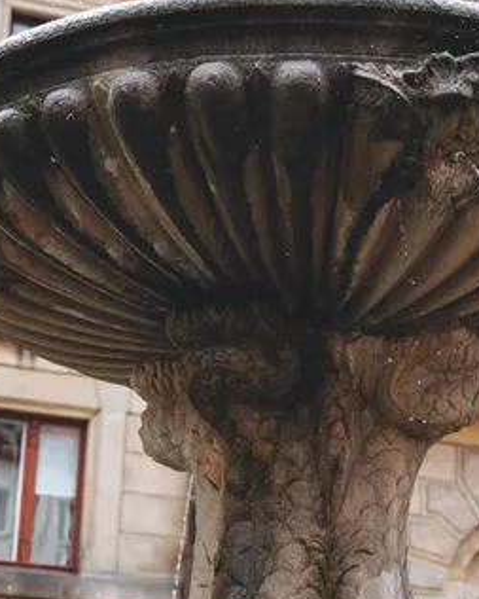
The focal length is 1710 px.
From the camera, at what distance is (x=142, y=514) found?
13.4m

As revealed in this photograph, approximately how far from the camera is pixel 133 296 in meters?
5.25

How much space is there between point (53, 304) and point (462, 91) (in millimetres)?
1749

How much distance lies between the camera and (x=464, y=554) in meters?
14.5

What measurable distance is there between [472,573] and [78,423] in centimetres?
366

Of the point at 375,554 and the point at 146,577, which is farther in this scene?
the point at 146,577

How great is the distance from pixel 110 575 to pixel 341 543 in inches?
328

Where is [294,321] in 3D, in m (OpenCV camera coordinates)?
(0.16, 0.06, 5.08)

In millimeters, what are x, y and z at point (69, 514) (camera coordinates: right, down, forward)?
(-1317, 1665, 13367)

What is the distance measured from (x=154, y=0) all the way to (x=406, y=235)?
93 cm

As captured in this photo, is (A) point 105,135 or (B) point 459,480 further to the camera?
(B) point 459,480

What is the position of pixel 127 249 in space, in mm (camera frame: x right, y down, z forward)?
(-316, -142, 4883)

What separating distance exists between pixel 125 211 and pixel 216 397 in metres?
0.69

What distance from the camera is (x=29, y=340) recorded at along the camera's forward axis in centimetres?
605

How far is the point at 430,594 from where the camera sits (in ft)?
46.3

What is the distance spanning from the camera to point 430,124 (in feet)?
14.4

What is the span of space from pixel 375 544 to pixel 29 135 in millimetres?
1545

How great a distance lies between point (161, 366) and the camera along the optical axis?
5.65 metres

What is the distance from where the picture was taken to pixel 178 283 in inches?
199

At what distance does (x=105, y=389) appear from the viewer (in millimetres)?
13581

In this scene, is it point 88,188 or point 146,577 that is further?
point 146,577
